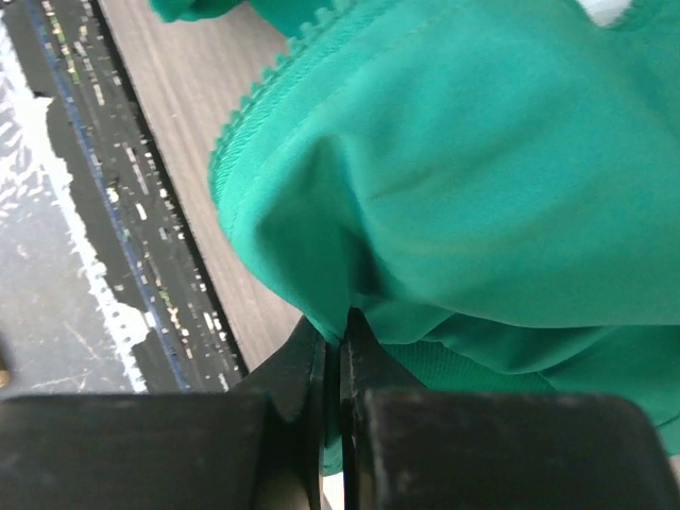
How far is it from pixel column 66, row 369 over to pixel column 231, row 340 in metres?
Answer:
0.233m
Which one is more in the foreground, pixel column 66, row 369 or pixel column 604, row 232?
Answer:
Pixel column 604, row 232
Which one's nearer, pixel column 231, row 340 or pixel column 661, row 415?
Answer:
Pixel column 661, row 415
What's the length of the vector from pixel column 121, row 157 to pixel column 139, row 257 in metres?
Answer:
0.070m
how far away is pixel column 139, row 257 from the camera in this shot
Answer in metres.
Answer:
0.327m
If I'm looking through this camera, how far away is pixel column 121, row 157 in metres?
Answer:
0.318m
